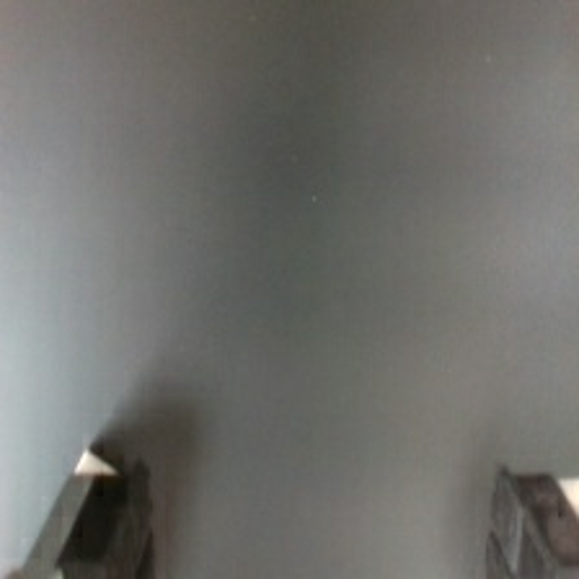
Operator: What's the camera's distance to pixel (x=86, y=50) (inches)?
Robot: About 5.7 inches.
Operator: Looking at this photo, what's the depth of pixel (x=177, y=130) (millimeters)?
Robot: About 150 millimeters.
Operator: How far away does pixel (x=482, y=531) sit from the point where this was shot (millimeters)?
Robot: About 175 millimeters.
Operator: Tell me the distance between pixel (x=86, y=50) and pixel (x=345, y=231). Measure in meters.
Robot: About 0.100 meters.
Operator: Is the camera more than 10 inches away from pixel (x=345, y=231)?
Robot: No.
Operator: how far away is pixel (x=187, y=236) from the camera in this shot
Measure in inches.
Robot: About 6.2 inches.
